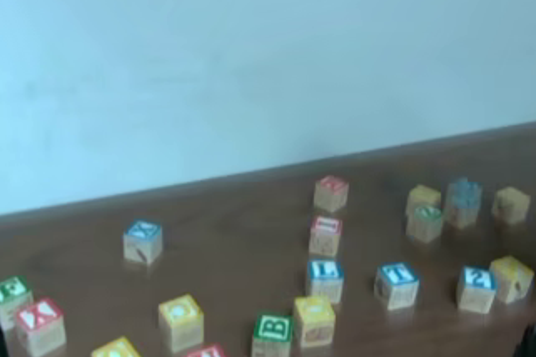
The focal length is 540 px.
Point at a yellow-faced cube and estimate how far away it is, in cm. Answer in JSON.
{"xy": [181, 321], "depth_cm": 44.9}
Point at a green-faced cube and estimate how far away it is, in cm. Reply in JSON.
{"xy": [7, 294], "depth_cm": 46.3}
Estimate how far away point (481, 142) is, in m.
0.87
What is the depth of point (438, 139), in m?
0.87
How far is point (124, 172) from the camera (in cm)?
66.2
